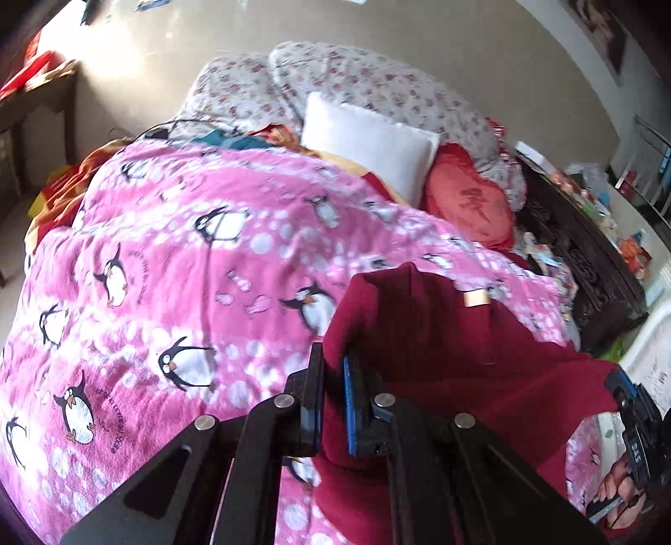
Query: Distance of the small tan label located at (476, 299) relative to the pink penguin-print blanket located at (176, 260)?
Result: 12.2 inches.
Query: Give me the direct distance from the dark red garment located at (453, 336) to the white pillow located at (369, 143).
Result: 22.2 inches.
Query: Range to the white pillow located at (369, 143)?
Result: 24.1 inches.
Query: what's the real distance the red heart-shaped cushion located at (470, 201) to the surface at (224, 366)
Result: 32.5 inches.
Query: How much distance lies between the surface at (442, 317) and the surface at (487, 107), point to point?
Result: 50.3 inches.
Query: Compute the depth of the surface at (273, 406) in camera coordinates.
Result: 2.9 inches.
